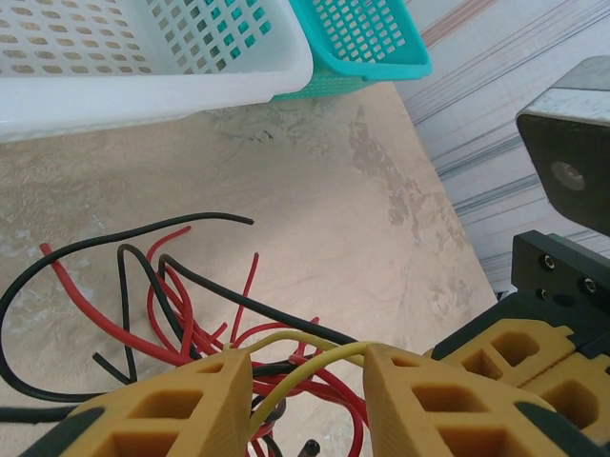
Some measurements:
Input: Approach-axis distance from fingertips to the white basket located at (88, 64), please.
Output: The white basket located at (88, 64) is 0.191 meters ahead.
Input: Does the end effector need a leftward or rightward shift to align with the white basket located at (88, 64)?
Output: Going by the photo, left.
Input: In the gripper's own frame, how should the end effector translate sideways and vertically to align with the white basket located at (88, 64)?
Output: The alignment correction needed for the white basket located at (88, 64) in gripper coordinates is 0.141 meters to the left and 0.062 meters up.
